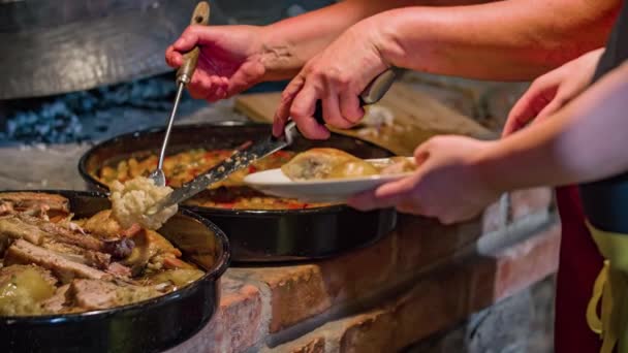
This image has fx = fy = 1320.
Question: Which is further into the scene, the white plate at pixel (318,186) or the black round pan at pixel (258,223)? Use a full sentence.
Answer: Out of the white plate at pixel (318,186) and the black round pan at pixel (258,223), the one further from the camera is the black round pan.

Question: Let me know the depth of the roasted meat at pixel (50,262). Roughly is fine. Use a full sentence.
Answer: The roasted meat at pixel (50,262) is at a depth of 1.5 m.

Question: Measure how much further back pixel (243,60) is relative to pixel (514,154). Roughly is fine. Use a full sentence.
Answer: The additional distance from the camera to pixel (243,60), beyond pixel (514,154), is 0.6 m.

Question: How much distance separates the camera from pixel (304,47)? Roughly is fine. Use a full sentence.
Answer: Relative to the camera, pixel (304,47) sits at a depth of 1.9 m.

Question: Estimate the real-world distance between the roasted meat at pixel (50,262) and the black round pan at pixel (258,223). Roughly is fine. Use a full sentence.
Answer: The vector from the roasted meat at pixel (50,262) to the black round pan at pixel (258,223) has a length of 0.3 m.

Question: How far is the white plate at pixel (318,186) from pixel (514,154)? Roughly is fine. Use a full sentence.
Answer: The actual distance between the white plate at pixel (318,186) and pixel (514,154) is close to 0.2 m.

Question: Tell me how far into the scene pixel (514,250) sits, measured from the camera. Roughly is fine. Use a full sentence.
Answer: Seen from the camera, pixel (514,250) lies at a depth of 2.3 m.

